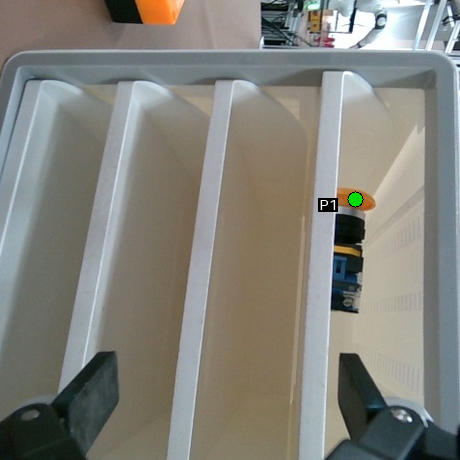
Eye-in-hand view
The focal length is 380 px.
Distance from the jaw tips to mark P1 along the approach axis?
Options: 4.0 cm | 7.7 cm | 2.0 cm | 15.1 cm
7.7 cm
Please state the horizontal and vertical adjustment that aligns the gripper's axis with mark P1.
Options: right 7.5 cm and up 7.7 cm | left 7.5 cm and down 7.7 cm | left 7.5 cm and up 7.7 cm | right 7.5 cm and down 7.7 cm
right 7.5 cm and up 7.7 cm
